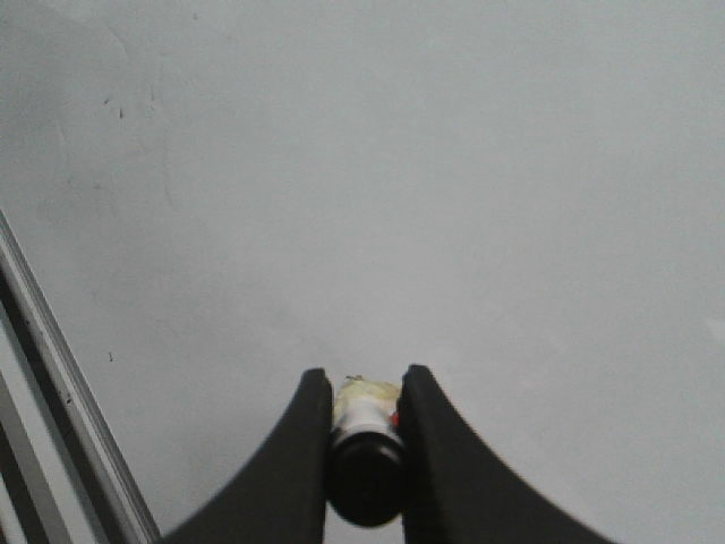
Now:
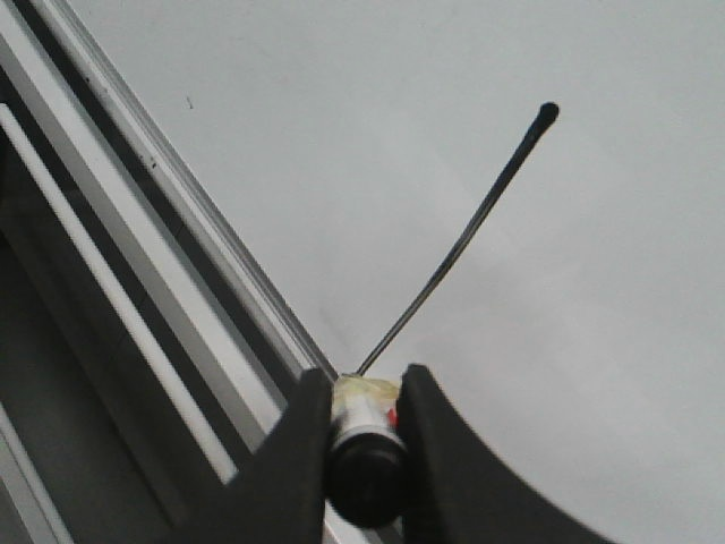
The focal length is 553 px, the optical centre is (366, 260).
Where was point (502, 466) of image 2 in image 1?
on the gripper
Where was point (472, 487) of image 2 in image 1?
on the gripper
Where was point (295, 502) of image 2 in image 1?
on the gripper
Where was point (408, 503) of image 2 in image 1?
on the gripper
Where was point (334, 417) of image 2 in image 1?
on the gripper
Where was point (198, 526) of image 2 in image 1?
on the gripper
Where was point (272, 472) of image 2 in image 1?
on the gripper
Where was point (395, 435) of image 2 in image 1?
on the gripper
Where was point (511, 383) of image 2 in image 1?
out of view
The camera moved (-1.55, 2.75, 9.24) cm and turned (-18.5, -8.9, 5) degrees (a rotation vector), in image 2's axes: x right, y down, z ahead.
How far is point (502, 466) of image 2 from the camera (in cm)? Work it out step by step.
Same point in image 1: it moves with the camera, so can't triangulate
Estimated depth ≈ 7.7 cm
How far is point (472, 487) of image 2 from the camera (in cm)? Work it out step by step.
Same point in image 1: it moves with the camera, so can't triangulate
Estimated depth ≈ 7.1 cm
